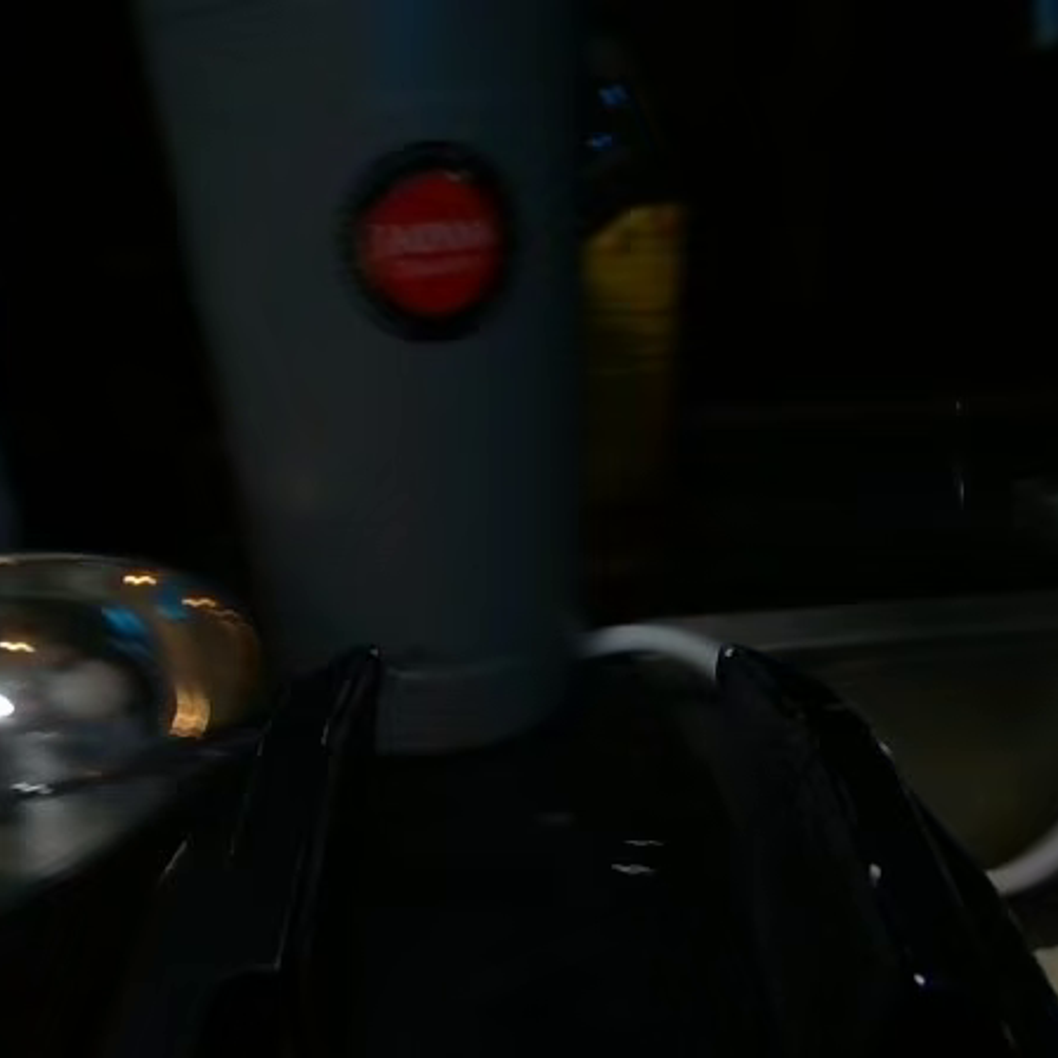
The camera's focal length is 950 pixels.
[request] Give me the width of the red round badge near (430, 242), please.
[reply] about 4.1 centimetres
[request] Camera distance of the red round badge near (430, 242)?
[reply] about 24.3 centimetres
